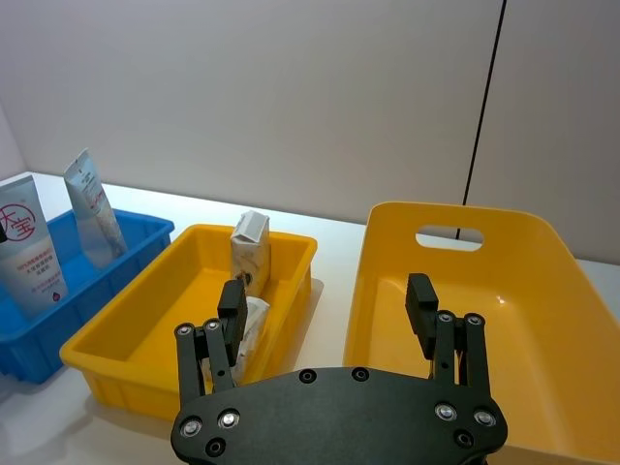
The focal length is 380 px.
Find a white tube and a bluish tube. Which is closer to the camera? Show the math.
White tube: pixel (24, 257), depth ≈ 38.2 cm
Bluish tube: pixel (94, 209), depth ≈ 44.8 cm
Comparison: 38.2 < 44.8
Answer: white tube
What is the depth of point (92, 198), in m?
0.443
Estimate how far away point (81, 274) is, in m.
0.528
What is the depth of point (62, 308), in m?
0.378
